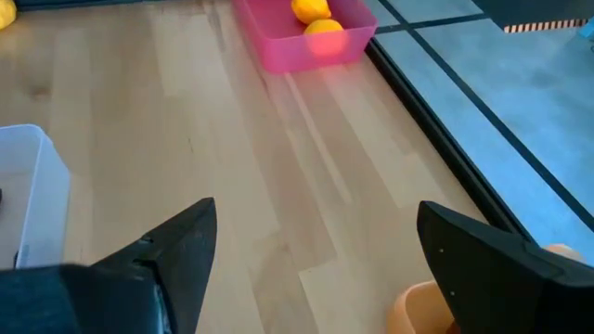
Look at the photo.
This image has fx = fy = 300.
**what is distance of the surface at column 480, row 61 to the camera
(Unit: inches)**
Approx. 78.7 inches

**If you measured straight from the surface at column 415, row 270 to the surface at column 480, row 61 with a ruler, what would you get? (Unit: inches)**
Approx. 85.1 inches

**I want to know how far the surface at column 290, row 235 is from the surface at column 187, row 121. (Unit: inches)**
Approx. 8.1 inches

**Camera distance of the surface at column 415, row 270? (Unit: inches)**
Approx. 12.7 inches

